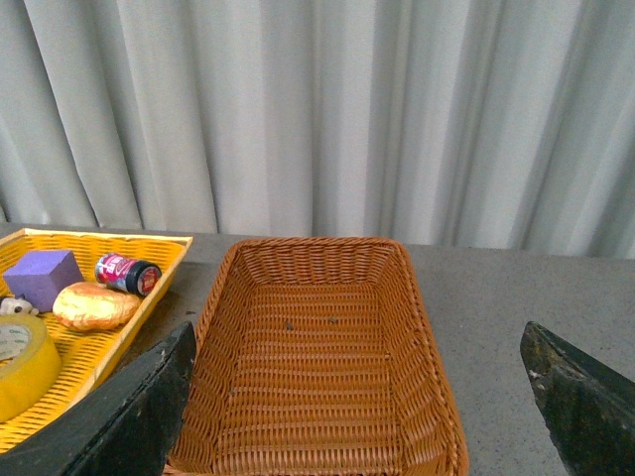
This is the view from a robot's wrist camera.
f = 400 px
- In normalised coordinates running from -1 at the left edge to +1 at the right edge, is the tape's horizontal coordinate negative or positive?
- negative
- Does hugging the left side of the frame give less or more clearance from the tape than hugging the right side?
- less
